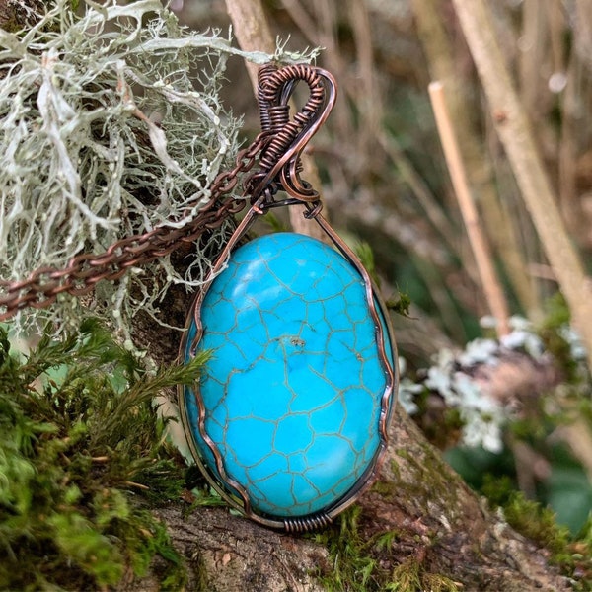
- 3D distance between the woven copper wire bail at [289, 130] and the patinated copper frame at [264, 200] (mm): 10
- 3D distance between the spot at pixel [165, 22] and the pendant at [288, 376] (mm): 49
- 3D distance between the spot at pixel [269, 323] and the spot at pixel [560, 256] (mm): 66
